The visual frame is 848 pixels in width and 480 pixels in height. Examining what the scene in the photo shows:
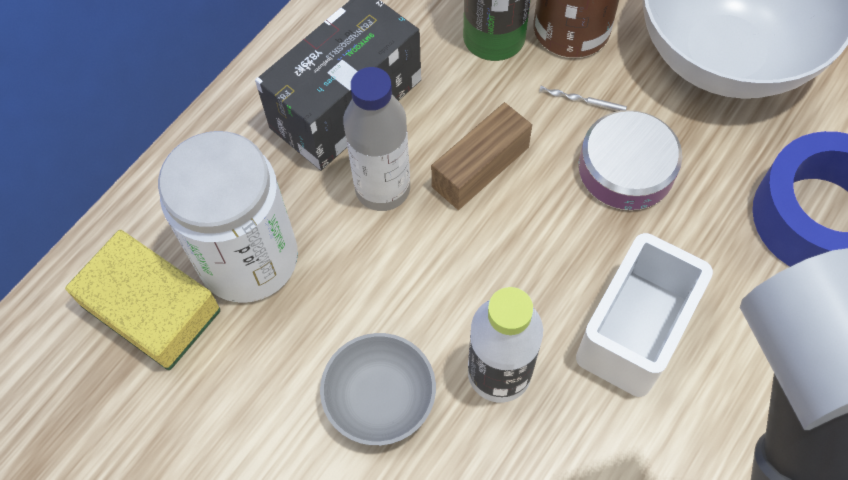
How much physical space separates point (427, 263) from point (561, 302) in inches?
4.60

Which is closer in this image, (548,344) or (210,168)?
(210,168)

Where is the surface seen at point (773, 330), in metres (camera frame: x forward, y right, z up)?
(0.429, 0.158, -0.041)

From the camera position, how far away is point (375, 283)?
2.618 feet

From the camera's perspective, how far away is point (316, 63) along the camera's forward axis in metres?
0.803

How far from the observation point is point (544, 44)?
2.927 ft

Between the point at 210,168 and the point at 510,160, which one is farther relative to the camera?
the point at 510,160

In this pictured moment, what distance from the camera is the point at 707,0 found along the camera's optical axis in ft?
2.988

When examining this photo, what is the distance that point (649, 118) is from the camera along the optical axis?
0.823m

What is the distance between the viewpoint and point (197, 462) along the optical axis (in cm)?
73.5

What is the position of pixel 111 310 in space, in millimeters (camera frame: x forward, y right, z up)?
(749, -247, -56)

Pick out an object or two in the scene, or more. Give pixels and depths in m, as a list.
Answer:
- block [481,155]: 0.804 m
- sponge [144,299]: 0.752 m

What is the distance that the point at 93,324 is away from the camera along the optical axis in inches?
30.95

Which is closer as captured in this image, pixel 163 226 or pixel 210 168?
pixel 210 168

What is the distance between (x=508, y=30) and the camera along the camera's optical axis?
85.6 cm

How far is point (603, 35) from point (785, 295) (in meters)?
0.497

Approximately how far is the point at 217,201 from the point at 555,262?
0.292 m

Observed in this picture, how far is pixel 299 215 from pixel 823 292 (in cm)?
50.1
